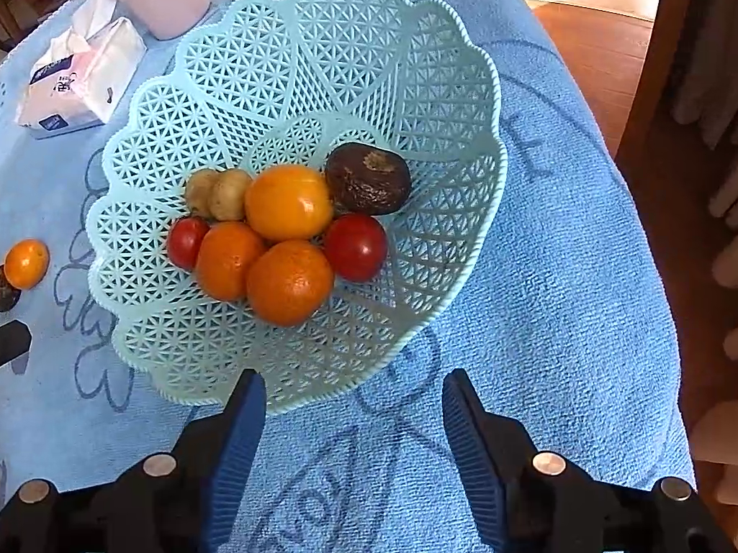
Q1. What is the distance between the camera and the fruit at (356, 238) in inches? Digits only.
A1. 7.2

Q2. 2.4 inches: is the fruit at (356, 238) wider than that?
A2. Nope.

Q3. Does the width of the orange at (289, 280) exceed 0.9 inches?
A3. Yep.

